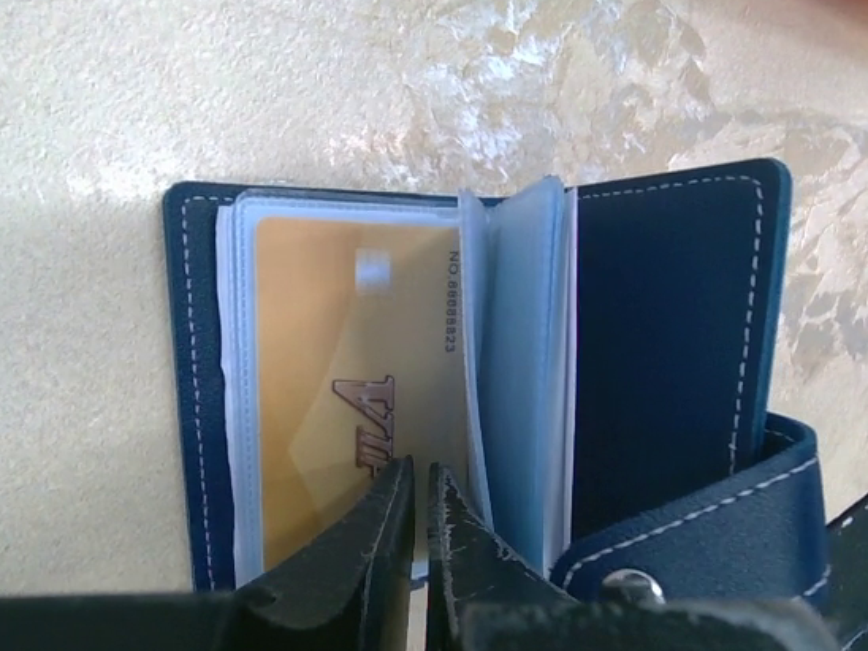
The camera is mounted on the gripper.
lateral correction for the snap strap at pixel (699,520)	right
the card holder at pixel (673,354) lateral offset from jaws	right by 5 centimetres
